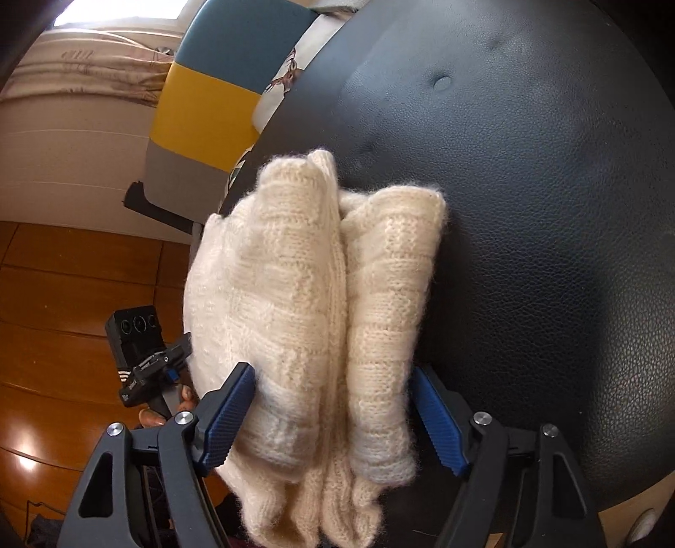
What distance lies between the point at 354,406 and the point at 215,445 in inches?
2.05

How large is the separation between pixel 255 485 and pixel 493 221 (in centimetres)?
15.2

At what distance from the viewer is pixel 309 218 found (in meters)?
0.099

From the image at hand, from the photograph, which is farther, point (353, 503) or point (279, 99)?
point (279, 99)

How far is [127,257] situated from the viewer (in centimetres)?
130.1

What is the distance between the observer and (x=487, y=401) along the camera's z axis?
0.239ft

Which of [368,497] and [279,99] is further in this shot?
[279,99]

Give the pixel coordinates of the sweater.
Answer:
[304, 295]

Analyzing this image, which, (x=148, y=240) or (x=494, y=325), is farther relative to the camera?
(x=148, y=240)

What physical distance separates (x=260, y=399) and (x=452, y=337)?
0.080 metres

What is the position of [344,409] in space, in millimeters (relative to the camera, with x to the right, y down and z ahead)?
(5, 49, 100)

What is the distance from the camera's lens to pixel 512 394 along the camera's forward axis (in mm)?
65

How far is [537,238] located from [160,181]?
1337mm

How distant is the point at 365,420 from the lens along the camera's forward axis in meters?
0.087

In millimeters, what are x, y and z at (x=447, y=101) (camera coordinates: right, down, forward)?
(55, -92, 90)

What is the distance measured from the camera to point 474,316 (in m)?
0.082

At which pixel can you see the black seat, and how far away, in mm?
(527,211), 64 mm

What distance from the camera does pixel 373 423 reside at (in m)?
0.086

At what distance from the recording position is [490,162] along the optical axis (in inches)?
2.94
